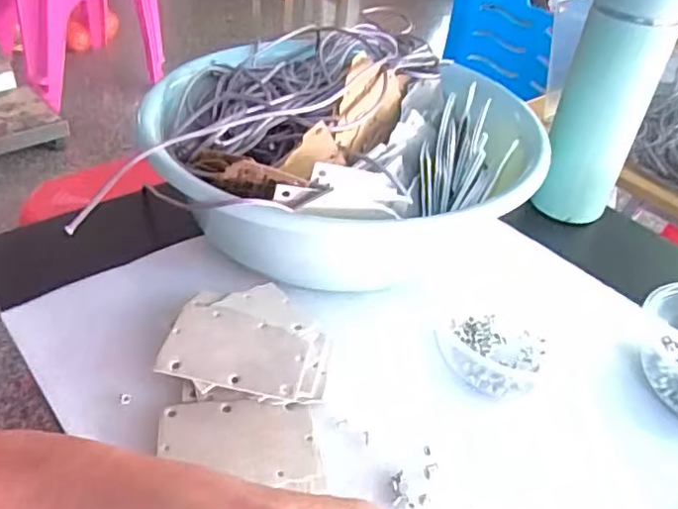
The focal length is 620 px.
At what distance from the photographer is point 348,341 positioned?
408mm

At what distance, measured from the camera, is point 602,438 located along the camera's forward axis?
380 mm

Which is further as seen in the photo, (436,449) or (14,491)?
(436,449)

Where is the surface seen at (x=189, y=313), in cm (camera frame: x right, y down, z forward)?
(-9.5, 3.7, 39.2)

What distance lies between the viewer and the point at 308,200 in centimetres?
36.8

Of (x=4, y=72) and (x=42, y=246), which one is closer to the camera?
(x=42, y=246)

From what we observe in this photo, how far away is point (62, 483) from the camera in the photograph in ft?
0.67

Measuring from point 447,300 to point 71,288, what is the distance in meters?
0.27

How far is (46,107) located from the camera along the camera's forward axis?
1.95 metres

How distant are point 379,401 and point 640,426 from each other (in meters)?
0.16

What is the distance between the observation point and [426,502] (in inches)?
13.05

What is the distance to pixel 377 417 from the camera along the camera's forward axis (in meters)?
0.37

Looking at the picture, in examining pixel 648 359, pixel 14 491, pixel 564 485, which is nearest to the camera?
pixel 14 491

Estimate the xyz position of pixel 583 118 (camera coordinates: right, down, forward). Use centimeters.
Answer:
(20.2, -11.3, 51.2)

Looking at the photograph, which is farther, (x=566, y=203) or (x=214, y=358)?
(x=566, y=203)

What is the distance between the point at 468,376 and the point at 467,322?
49 millimetres

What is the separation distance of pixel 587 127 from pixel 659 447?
0.26 metres

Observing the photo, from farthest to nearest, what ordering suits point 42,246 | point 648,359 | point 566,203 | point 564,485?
point 566,203, point 42,246, point 648,359, point 564,485

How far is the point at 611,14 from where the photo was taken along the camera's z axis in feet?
1.52

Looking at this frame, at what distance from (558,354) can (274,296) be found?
7.68 inches

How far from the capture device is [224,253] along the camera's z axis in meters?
0.46

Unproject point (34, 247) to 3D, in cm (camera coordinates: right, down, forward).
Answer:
(-23.6, -0.6, 46.9)

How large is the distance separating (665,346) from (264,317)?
0.895ft
